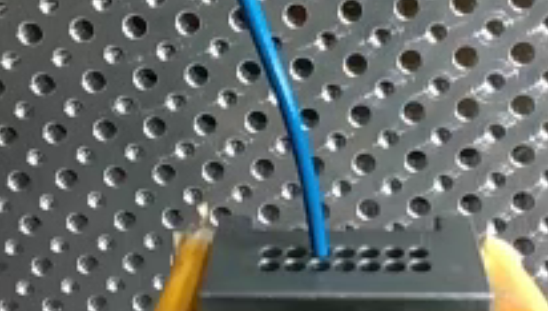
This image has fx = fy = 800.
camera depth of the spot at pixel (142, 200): 0.33 m
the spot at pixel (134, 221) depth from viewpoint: 0.34 m
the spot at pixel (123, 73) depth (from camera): 0.31 m
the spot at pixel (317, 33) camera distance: 0.29 m
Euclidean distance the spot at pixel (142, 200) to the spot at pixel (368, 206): 0.09 m
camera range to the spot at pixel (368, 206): 0.32 m
